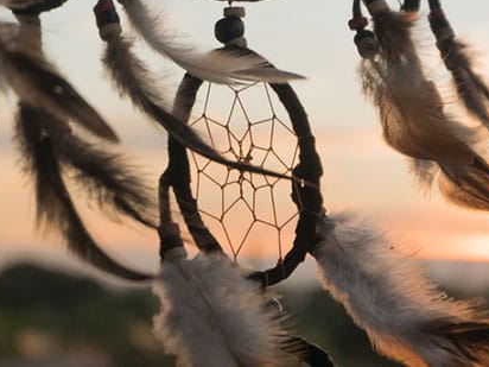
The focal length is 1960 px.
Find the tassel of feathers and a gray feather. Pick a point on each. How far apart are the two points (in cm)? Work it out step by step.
Tassel of feathers: pixel (457, 150), depth ≈ 74.3 cm
Gray feather: pixel (151, 105), depth ≈ 69.5 cm
Gap across the image ≈ 11.0 cm
Depth gap = 74.3 - 69.5 = 4.8 cm
Distance = √(gap across the image² + depth gap²) = √(11.0² + 4.8²) = 12.0 cm
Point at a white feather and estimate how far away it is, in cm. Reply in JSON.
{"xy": [199, 58], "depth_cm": 71.4}
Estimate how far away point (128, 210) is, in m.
0.69
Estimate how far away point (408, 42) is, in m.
0.76
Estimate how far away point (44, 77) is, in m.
0.67
